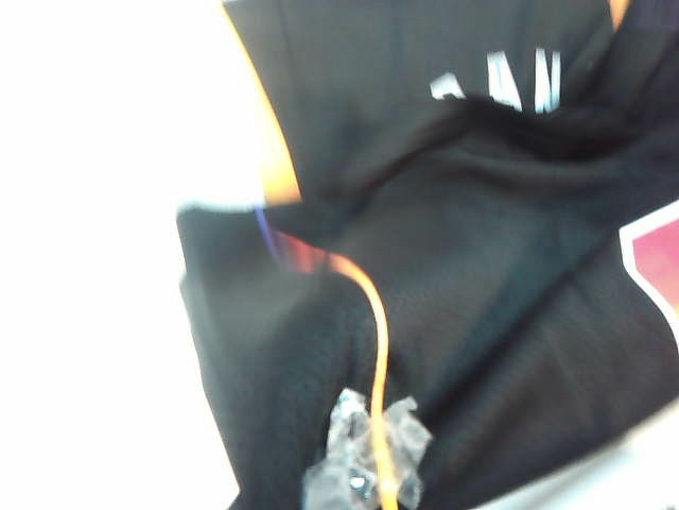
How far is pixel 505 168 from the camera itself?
292mm

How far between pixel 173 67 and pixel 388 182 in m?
0.14

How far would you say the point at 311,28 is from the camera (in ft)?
0.93

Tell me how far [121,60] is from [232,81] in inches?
2.26

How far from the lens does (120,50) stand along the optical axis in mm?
255

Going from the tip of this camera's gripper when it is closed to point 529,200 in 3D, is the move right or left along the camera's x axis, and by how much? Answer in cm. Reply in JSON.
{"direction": "right", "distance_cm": 12.0}

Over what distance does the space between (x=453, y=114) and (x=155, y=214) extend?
18.3 centimetres

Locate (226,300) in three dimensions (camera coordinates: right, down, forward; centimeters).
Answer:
(-6.4, 2.3, 25.3)

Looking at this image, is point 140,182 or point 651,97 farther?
point 651,97

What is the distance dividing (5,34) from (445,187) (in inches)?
9.54

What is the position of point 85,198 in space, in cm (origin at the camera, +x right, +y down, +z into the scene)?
(-13.5, -3.0, 24.9)

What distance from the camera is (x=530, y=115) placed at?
0.31m

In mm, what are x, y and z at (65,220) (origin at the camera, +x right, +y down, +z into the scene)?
(-144, -18, 246)

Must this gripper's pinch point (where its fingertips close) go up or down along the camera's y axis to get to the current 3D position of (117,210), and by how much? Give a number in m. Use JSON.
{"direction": "up", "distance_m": 0.062}

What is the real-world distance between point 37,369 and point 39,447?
1.57 inches

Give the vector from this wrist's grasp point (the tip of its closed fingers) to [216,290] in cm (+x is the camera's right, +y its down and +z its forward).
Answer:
(-6.0, -2.0, 15.9)

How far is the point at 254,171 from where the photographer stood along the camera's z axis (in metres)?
0.27

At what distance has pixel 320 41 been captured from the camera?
28.4cm

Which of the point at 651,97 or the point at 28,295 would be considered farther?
the point at 651,97

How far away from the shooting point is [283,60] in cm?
27.9

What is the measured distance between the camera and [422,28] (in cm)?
30.0

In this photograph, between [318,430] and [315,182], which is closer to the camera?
[318,430]

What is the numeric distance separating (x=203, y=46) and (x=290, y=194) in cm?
9.4

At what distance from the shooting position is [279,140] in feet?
0.91

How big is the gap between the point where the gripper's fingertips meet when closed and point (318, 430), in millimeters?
135
